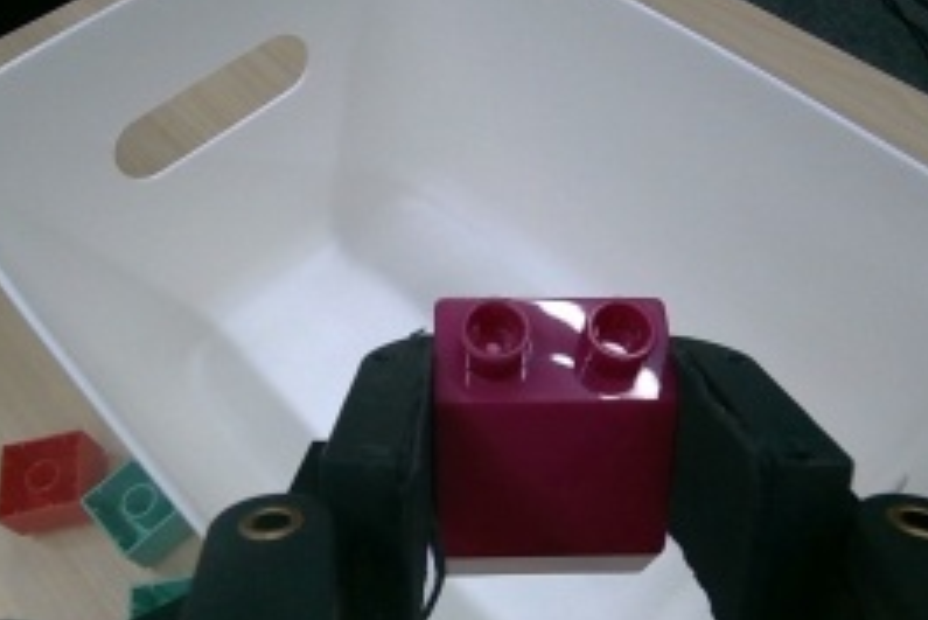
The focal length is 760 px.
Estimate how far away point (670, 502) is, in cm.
9.5
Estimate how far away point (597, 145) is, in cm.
27.5
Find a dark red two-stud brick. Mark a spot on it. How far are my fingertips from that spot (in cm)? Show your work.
Where the fingertips would meet: pixel (545, 390), depth ≈ 11.2 cm
Dark red two-stud brick: pixel (551, 422), depth ≈ 9.3 cm
Forward = object depth − fingertip depth = 9.3 − 11.2 = -1.9 cm
Right of the fingertips ≈ -0.1 cm
Down from the fingertips ≈ 0.3 cm
Straight-line distance = √(forward² + right² + down²) = √((-1.9)² + (-0.1)² + 0.3²) = 1.9 cm
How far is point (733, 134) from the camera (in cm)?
22.8
